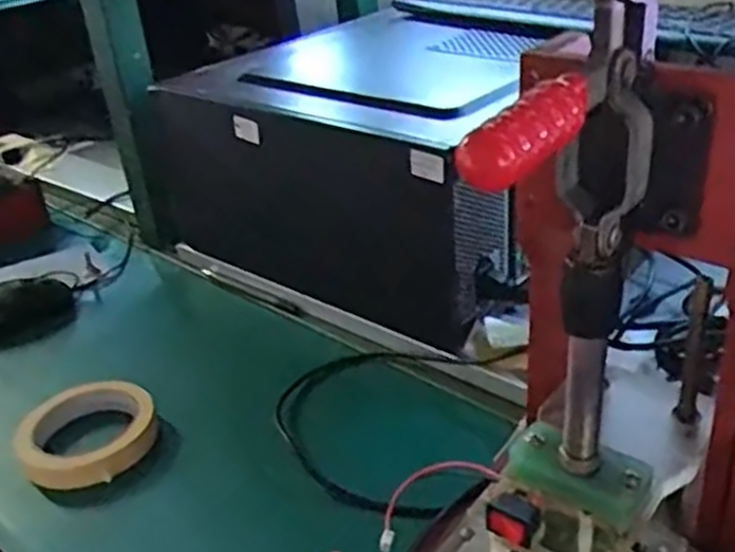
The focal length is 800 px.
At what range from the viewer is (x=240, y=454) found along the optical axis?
0.630 m

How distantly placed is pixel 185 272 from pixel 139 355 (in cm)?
11.2

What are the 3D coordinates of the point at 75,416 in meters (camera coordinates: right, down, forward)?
(-0.221, 0.106, 0.614)

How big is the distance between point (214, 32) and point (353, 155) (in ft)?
2.660

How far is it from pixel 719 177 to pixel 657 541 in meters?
0.184

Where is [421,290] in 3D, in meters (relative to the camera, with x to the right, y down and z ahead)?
(0.061, 0.016, 0.889)

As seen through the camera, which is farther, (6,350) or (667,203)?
(6,350)

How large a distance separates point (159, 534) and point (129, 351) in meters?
0.233

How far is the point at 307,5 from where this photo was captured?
3.393ft

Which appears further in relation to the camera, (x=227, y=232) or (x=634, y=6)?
(x=227, y=232)

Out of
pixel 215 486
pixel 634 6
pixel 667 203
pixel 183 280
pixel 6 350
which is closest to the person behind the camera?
pixel 634 6

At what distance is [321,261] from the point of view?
2.795ft

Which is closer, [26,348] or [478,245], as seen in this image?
[478,245]

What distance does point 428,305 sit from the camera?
893 millimetres

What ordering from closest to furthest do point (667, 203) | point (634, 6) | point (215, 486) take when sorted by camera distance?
point (634, 6) → point (667, 203) → point (215, 486)

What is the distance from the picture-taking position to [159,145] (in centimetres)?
80.7

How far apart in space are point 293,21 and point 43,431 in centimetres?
60.4

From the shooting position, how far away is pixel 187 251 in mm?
835

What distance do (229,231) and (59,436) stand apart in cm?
28.2

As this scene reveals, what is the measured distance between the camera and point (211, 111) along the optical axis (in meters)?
0.703

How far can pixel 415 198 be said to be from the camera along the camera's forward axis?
83.8 cm

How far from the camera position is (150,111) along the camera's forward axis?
2.603 feet

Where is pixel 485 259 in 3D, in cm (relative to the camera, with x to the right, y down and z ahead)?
(9.5, -1.3, 64.1)
